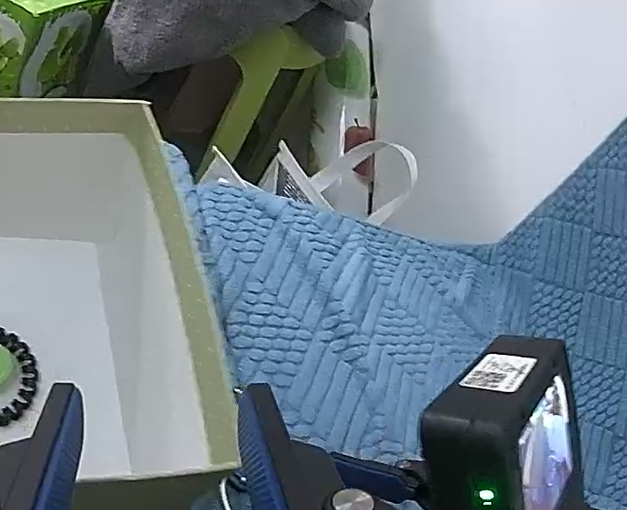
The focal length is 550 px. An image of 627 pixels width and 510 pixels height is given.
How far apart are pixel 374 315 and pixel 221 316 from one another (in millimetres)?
142

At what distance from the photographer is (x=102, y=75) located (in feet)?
2.436

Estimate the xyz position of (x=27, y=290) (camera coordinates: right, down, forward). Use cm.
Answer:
(-15.3, 2.0, 26.7)

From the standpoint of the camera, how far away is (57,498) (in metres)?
0.075

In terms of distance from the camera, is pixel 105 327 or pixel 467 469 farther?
pixel 105 327

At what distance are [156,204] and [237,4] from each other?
0.454 metres

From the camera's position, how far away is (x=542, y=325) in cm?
53.1

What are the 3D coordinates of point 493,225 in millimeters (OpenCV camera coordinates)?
(246, -38, 711)

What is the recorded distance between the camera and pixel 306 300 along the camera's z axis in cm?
39.2

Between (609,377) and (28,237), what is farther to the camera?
(609,377)

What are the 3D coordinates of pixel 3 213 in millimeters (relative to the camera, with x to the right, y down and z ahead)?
(-164, -23, 258)

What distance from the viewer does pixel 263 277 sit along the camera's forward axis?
1.242 feet

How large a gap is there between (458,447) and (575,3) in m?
0.666

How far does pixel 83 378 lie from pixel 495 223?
59.0 cm

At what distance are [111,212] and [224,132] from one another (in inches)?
18.83

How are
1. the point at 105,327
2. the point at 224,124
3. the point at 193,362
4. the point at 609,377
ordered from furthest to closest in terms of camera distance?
the point at 224,124
the point at 609,377
the point at 105,327
the point at 193,362

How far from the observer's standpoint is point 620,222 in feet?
1.623

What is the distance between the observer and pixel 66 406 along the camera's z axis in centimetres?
9.4

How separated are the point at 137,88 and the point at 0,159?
609mm

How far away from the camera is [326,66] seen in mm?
853

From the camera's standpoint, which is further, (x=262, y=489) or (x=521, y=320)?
(x=521, y=320)

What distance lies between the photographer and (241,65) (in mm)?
673

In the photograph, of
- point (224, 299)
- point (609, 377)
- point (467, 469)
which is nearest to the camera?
point (467, 469)
